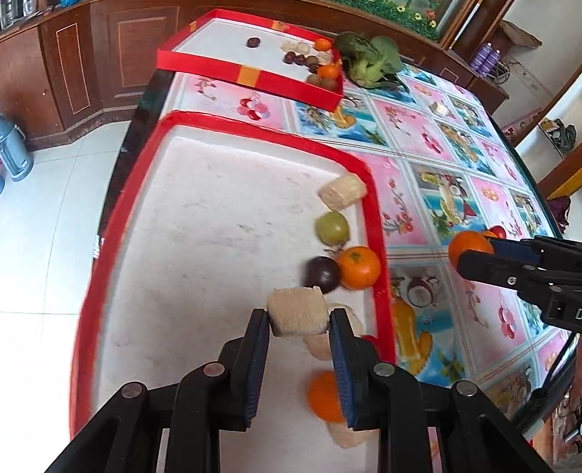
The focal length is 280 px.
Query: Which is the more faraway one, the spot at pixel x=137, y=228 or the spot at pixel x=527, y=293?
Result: the spot at pixel x=137, y=228
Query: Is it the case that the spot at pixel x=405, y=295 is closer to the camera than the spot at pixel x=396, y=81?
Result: yes
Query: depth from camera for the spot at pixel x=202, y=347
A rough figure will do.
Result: 16 cm
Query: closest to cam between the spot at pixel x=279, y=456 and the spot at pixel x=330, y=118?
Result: the spot at pixel x=279, y=456
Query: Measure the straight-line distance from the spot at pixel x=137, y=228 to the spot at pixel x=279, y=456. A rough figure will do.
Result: 19 cm
